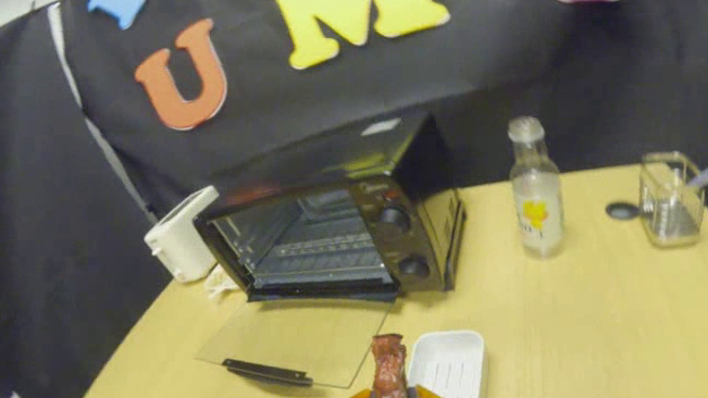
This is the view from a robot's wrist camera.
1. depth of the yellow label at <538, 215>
0.378 m
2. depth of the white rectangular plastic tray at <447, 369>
0.301 m
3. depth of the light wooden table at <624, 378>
0.208 m
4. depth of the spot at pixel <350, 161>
0.423 m
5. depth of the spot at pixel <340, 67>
0.716 m
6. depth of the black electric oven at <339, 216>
0.676 m
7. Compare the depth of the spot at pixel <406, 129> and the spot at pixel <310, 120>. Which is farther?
the spot at pixel <310, 120>
